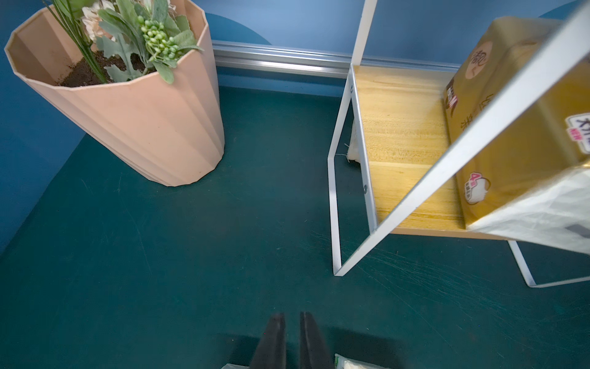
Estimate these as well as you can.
- pixel <375, 303> vs pixel <522, 193> depth delta: 157 mm
- pixel <144, 141> range from camera: 236 mm
- pixel <186, 96> depth value: 226 mm
- pixel <108, 226> distance from lens: 301 mm
- pixel <297, 23> distance from viewpoint: 374 mm
- distance camera to pixel <291, 118>: 411 mm
- pixel <144, 141>–pixel <186, 96> distance: 70 mm
